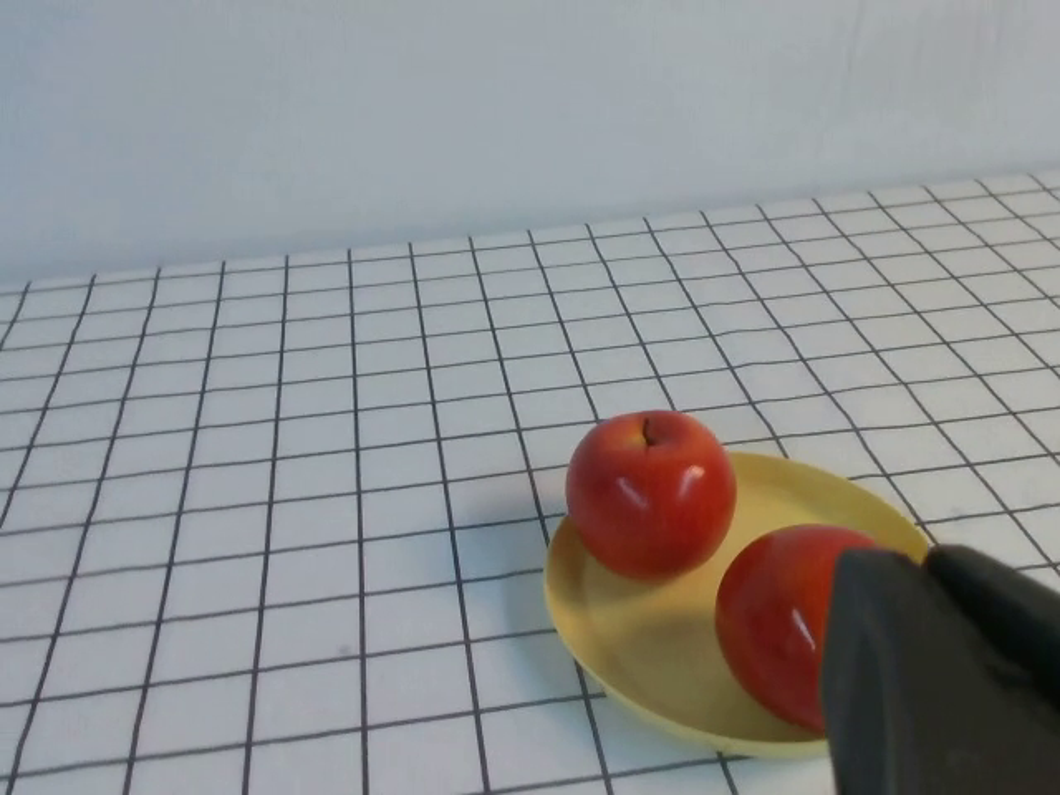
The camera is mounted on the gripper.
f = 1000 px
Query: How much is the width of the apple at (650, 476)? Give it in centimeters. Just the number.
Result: 7.5
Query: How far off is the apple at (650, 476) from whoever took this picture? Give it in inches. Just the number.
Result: 17.2
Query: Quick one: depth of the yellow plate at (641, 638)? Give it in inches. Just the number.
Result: 17.6
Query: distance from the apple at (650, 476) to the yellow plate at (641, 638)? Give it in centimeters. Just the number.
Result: 7.4
